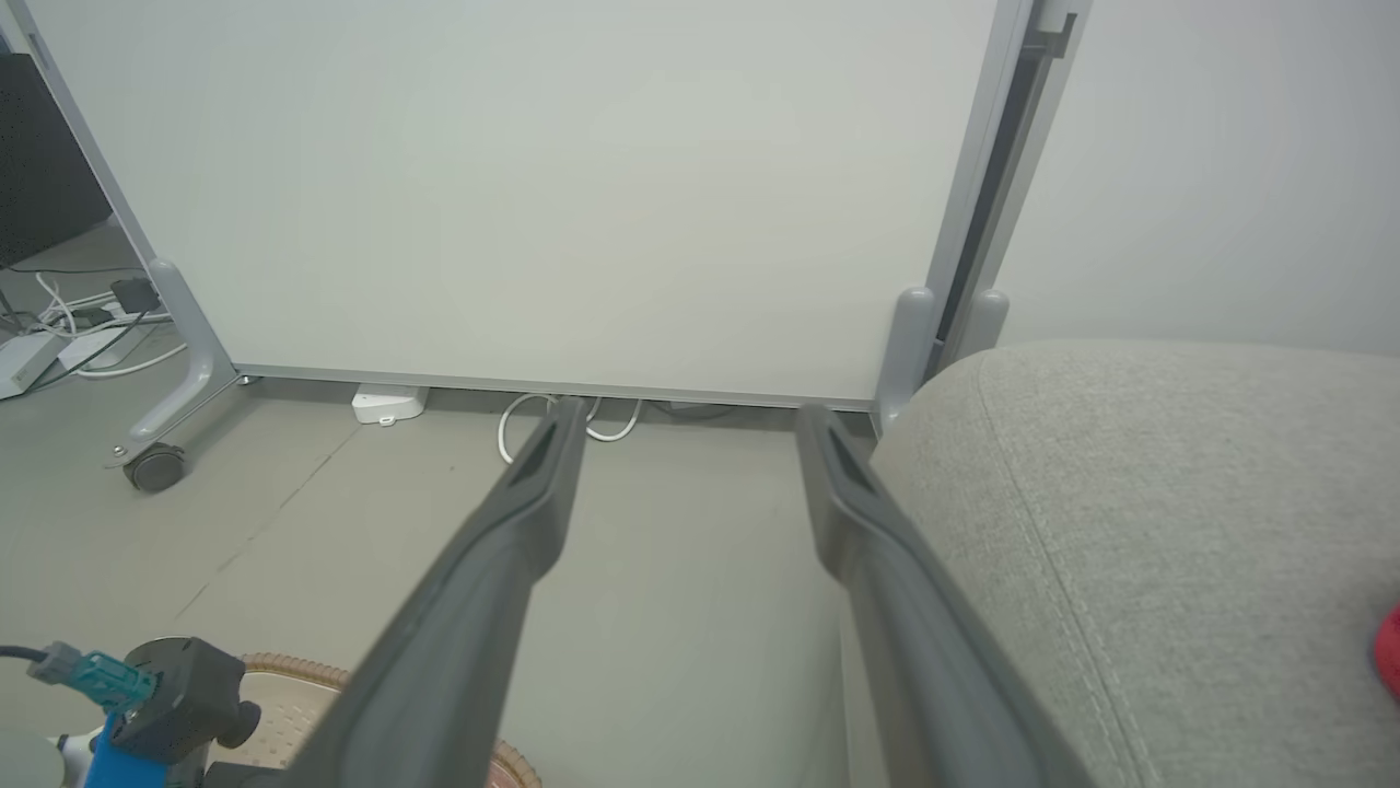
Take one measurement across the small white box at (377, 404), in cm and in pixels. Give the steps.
Real span ≈ 10.0 cm
Opposite edges: (352, 403), (424, 407)
Apparent span = √((424 − 352)² + (407 − 403)²) = 72 px
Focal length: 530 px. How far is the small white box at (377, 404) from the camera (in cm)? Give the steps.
Distance = focal length × real span / apparent span = 530 × 10.0 / 72 = 73.6 cm
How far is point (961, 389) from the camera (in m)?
0.307
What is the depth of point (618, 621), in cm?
53.2
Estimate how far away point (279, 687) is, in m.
0.344
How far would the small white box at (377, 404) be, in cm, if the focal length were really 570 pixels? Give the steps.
Distance = focal length × real span / apparent span = 570 × 10.0 / 72 = 79.2 cm
